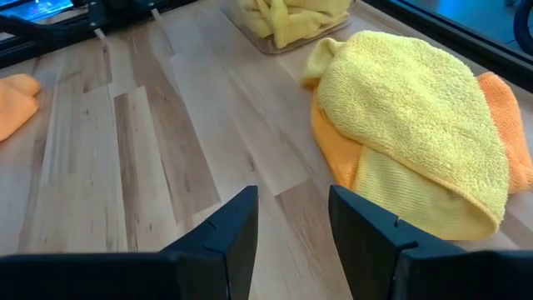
Of the two candidates, the orange microfiber towel seen at (x=502, y=102) and the yellow towel seen at (x=400, y=99), the one nearest the TCP is the yellow towel.
